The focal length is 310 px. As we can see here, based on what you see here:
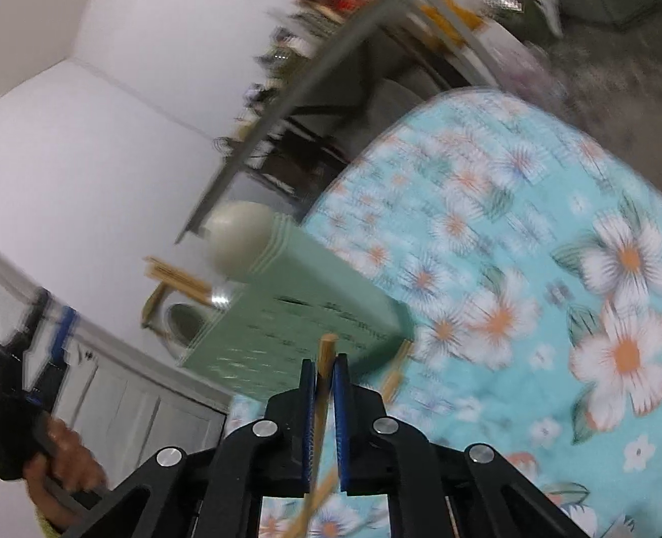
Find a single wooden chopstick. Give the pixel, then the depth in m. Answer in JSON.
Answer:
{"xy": [325, 362], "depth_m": 0.117}

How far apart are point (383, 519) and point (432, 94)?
4.478 ft

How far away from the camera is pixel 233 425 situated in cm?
39.4

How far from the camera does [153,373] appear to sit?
1397 mm

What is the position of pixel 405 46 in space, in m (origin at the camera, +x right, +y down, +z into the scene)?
(0.401, -1.181, 1.310)

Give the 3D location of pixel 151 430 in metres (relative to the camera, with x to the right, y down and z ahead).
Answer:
(-0.951, 0.842, 1.288)

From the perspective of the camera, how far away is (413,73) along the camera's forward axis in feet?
3.536

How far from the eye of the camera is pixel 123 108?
176.0 centimetres

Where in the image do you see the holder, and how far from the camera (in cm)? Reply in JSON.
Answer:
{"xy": [305, 321], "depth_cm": 23.4}

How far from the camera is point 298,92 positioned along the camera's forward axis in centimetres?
70.2

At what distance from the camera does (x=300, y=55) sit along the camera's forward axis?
35.87 inches

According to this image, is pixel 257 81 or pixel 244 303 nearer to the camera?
pixel 244 303

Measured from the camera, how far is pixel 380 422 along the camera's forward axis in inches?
3.05

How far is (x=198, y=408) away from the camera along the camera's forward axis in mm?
1540

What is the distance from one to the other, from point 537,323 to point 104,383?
1.778 metres

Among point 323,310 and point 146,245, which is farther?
point 146,245

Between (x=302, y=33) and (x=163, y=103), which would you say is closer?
(x=302, y=33)

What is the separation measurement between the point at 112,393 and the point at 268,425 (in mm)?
1717

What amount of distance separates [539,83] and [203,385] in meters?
2.125
